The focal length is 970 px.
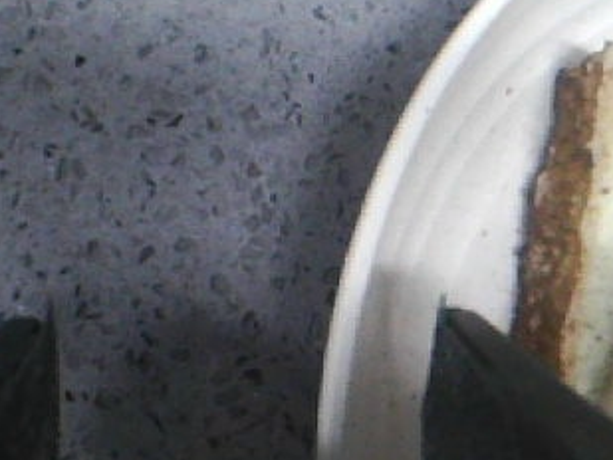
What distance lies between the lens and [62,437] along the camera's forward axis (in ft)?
0.441

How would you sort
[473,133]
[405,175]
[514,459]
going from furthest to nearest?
1. [473,133]
2. [405,175]
3. [514,459]

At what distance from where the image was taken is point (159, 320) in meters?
0.140

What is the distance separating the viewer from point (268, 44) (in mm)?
149

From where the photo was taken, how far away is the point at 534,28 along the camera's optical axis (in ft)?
0.499

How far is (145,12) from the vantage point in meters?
0.143

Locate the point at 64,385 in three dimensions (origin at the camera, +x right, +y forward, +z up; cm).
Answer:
(-3.4, 13.5, -2.2)

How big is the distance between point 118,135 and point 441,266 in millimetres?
53

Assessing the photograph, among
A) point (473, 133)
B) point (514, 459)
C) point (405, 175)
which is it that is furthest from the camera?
point (473, 133)

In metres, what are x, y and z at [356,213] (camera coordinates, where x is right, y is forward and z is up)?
(0.008, 0.152, 0.003)

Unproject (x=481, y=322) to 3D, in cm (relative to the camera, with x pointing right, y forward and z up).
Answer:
(2.0, 11.5, -1.0)

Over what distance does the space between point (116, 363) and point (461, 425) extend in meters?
0.052

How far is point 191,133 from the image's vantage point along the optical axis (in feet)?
0.473

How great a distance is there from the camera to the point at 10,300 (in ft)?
0.438

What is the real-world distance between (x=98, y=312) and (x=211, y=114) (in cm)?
3.4

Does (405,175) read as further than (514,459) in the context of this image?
Yes

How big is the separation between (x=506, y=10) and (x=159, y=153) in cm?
5.3

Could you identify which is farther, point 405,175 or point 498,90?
point 498,90

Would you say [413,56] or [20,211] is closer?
[20,211]

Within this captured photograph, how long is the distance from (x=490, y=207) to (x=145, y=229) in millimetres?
55

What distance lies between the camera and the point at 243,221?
0.478 ft

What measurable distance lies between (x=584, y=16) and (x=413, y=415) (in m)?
0.069

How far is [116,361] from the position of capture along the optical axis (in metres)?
0.138
